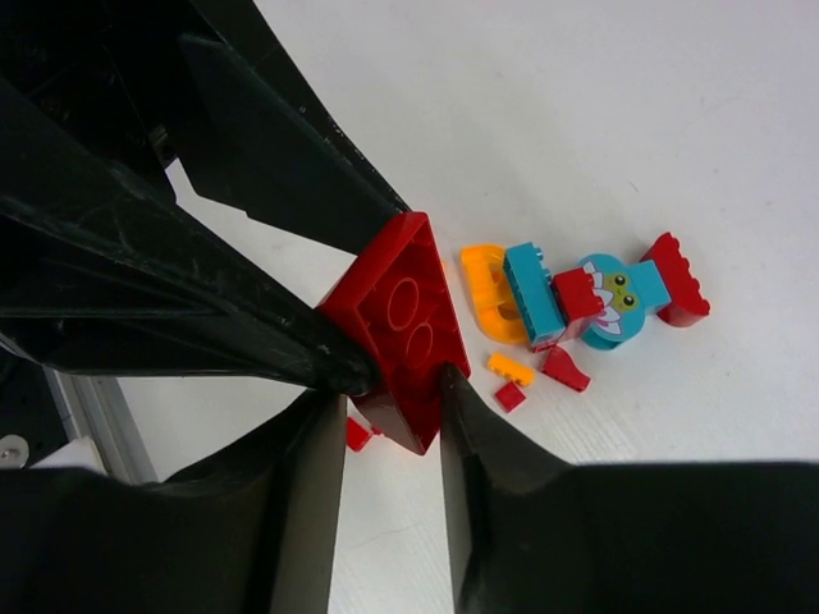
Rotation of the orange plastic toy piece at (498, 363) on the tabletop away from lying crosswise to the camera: 27°
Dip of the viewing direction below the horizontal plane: 72°
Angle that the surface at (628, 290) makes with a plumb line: 88°
